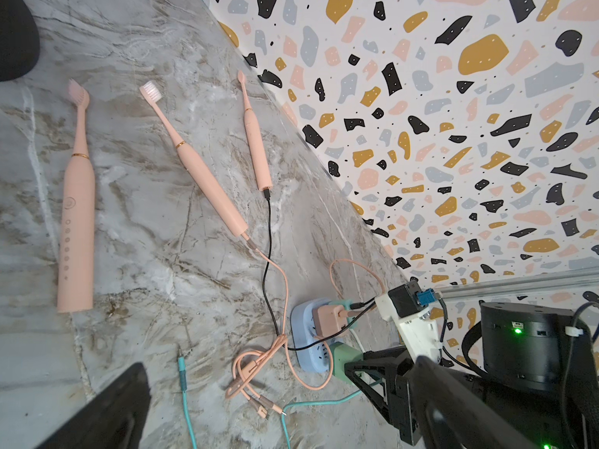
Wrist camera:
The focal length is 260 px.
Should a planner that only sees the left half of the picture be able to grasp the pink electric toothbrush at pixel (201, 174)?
yes
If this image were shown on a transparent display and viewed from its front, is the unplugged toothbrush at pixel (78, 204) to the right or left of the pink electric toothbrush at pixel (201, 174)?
left
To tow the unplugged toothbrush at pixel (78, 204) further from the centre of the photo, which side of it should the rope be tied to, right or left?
left
